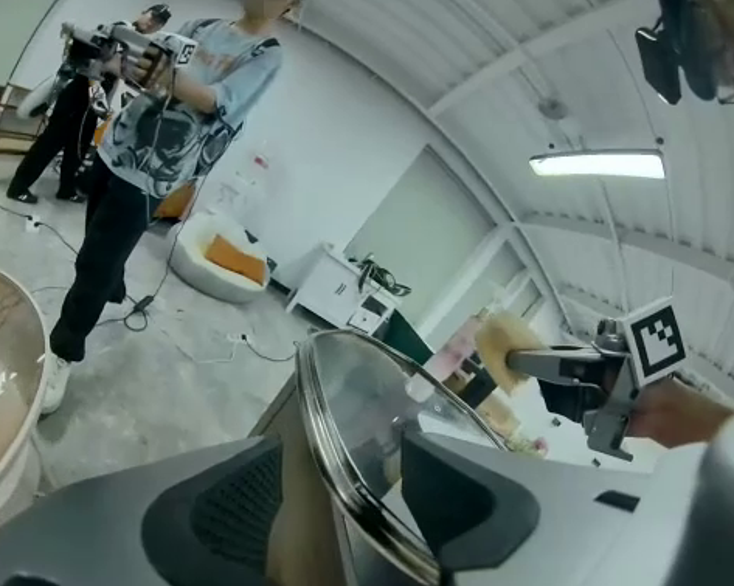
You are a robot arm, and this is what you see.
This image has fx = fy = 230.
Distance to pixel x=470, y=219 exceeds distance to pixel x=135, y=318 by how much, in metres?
2.30
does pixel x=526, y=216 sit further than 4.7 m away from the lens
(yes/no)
no
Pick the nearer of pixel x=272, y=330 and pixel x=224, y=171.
pixel x=272, y=330
